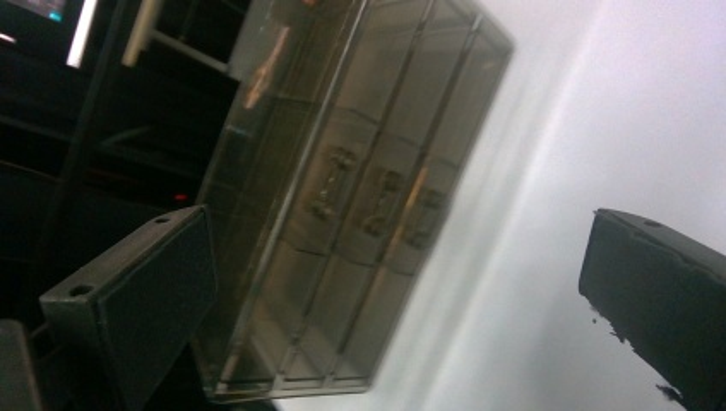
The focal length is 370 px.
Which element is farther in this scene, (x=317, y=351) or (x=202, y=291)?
(x=317, y=351)

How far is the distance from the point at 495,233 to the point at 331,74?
0.120m

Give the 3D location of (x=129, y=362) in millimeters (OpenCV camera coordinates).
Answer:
(-38, 26, 60)

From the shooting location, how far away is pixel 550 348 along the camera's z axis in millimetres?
171

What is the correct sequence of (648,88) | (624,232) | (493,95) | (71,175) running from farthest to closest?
(71,175), (493,95), (648,88), (624,232)

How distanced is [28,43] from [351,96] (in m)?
1.654

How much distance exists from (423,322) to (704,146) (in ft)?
0.518

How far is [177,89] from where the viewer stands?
1.494m

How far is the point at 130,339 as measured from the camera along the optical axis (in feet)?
0.200

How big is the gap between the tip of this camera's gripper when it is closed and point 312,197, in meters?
0.072

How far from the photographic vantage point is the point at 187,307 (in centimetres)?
7.7

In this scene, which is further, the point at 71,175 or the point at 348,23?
the point at 71,175

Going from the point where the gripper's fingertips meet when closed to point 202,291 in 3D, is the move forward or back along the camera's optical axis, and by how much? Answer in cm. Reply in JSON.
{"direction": "back", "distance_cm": 3.0}

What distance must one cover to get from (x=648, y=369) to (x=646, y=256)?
0.345 feet

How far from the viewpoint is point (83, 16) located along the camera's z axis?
1.291 m

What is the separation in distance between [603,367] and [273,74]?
252mm

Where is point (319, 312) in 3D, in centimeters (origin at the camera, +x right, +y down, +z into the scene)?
(-2.4, 5.7, 20.0)

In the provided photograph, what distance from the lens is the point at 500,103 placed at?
0.221 m

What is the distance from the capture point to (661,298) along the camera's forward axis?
2.73 inches

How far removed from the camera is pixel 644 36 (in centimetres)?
17.1

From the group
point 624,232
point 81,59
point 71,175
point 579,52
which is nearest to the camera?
point 624,232

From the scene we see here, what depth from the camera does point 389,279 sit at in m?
0.221

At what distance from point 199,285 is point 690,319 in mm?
95

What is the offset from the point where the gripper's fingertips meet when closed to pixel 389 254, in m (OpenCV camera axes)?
(0.006, 0.020, 0.101)

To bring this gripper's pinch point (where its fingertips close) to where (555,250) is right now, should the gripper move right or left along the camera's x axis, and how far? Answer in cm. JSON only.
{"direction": "right", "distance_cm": 8.3}

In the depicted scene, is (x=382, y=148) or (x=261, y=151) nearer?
(x=382, y=148)

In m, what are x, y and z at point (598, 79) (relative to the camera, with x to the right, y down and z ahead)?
(0.116, -0.062, 0.182)
